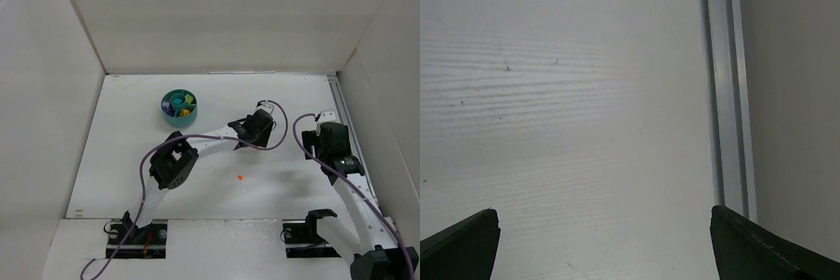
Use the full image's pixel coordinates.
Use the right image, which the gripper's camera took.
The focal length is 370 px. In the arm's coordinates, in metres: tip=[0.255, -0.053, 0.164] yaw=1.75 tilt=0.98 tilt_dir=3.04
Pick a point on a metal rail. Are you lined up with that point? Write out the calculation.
Metal rail: at (727, 81)
Where the gripper would land if lowered vertically: (539, 201)
Error right in the picture ≈ 0.187 m
Error up in the picture ≈ 0.113 m
Picture right, in the arm's axes = (cos(yaw), sin(yaw)) = (cos(1.75), sin(1.75)) = (-0.178, 0.984)
Picture up, in the arm's axes = (-sin(yaw), cos(yaw)) = (-0.984, -0.178)
Move = error right · picture right + error up · picture up = 0.187 · (-0.178, 0.984) + 0.113 · (-0.984, -0.178) = (-0.144, 0.164) m
Goal = tip + move = (0.255, -0.053) + (-0.144, 0.164) = (0.111, 0.111) m
Length of the move = √((-0.144)² + 0.164²) = 0.218 m
Lined up (within 0.02 m)? 0.218 ≥ 0.02, so no
